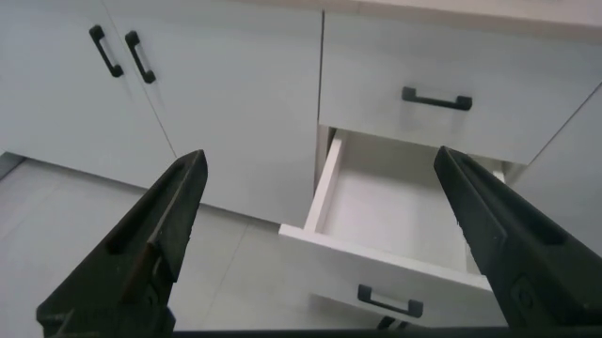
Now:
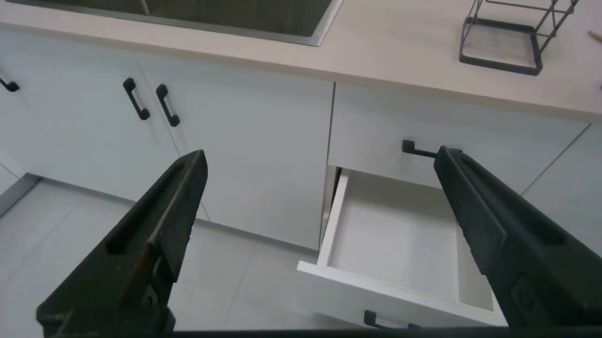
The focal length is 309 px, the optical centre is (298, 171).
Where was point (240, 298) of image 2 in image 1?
[228, 283]
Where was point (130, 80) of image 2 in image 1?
[97, 27]
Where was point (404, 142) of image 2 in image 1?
[405, 89]
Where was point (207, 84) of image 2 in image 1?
[180, 25]
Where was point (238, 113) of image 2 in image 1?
[217, 61]
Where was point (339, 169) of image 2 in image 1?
[332, 130]
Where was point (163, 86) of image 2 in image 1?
[133, 33]
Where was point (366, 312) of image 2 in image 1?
[360, 287]
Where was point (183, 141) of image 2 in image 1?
[161, 103]
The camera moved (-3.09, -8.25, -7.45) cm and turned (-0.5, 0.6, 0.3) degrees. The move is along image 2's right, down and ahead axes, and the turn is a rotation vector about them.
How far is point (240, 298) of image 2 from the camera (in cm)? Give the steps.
Match in image 1: (228, 283)
Lens distortion: small
Corrected for the turn = (228, 283) rotated by (0.5, -0.6, -0.3) degrees = (225, 281)
Disparity in y = 281 - 298 = -17 px
Pixels from centre = 281 - 171 = 110 px
Depth = (focal length * move down - pixels from centre * move ahead) / disparity = (309 * (-8.25) - 110 * (-7.45)) / (-17) = (-2549.25 - (-819.5)) / (-17) = -1729.75 / (-17) = 101.8 cm
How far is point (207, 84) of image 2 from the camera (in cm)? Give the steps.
Match in image 1: (180, 25)
Lens distortion: small
Corrected for the turn = (180, 25) rotated by (0.5, -0.6, -0.3) degrees = (175, 22)
Disparity in y = 22 - 84 = -62 px
Pixels from centre = 22 - 171 = -149 px
Depth = (focal length * move down - pixels from centre * move ahead) / disparity = (309 * (-8.25) - (-149) * (-7.45)) / (-62) = (-2549.25 - 1110.05) / (-62) = -3659.3 / (-62) = 59.0 cm
